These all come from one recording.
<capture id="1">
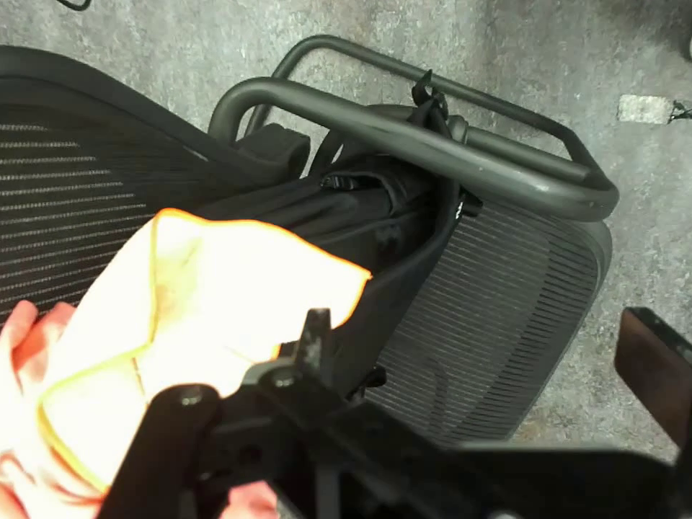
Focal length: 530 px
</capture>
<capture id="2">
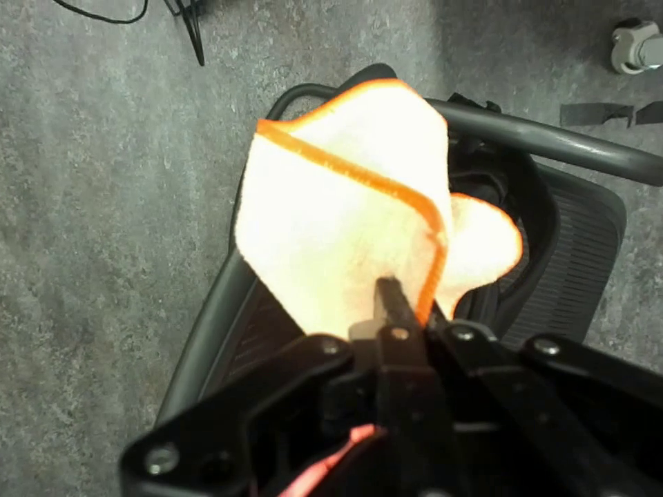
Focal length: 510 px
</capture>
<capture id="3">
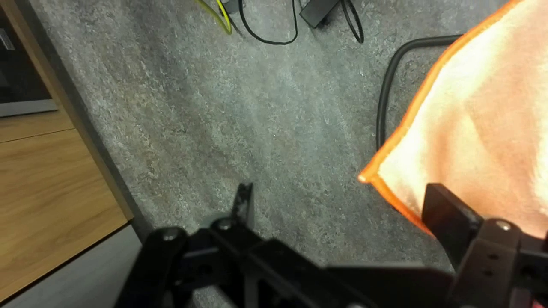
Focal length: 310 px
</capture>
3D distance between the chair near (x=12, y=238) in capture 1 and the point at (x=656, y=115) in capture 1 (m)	1.14
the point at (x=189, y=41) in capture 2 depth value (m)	1.12
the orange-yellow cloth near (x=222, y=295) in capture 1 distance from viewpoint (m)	0.35
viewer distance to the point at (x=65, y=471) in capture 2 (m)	1.37
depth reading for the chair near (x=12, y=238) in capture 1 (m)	0.31
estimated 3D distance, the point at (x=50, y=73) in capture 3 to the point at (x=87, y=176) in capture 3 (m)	0.51
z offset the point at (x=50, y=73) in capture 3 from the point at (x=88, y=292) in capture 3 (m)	0.27
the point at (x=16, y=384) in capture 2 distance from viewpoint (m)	1.29
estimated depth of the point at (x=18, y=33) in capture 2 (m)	1.09
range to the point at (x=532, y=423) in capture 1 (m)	1.38
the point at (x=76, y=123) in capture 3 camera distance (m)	1.44
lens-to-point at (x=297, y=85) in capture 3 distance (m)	1.17
